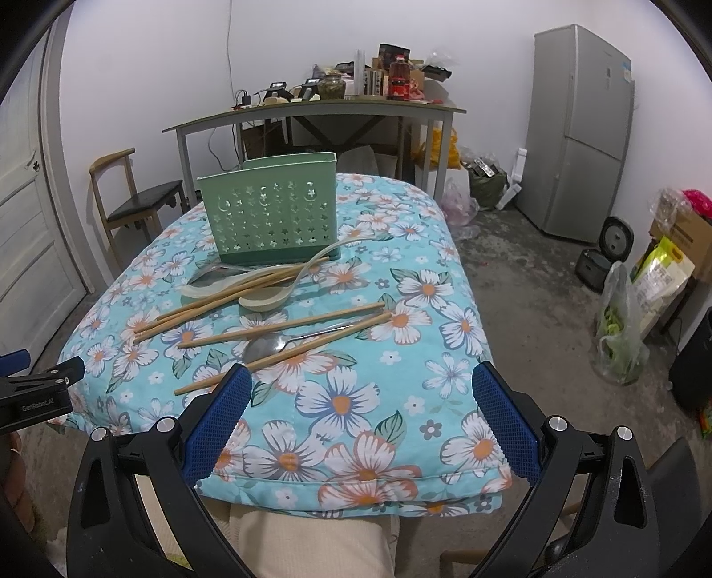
Is pixel x=502, y=308 more than 210 cm from where the picture was taken? True or false?
Answer:
false
Pixel x=564, y=415 — depth? (Unit: centimetres) Leave out the unit.
Answer:
64.1
Between pixel x=459, y=445 and pixel x=241, y=294, what's closest to the camera?
Answer:
pixel x=459, y=445
Under 300 cm from the camera, pixel x=572, y=192? True or false?
Answer:
true
how far apart pixel x=241, y=294 and pixel x=502, y=308
(Unit: centimetres) Leave out the unit.
Answer:
103.8
